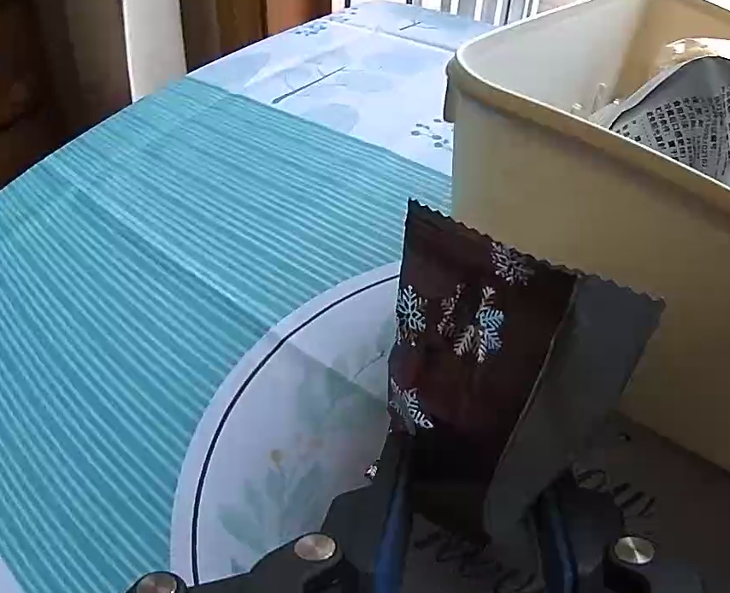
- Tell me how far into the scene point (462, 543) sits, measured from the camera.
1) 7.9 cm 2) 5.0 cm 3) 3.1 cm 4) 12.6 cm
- 4)
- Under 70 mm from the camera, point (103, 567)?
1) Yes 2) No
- 2)
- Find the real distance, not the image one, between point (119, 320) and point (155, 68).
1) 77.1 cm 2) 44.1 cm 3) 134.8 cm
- 2)
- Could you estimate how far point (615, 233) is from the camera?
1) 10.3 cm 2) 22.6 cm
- 1)
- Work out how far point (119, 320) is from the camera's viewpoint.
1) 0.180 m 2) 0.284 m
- 1)
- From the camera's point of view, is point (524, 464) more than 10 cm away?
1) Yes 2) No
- 2)
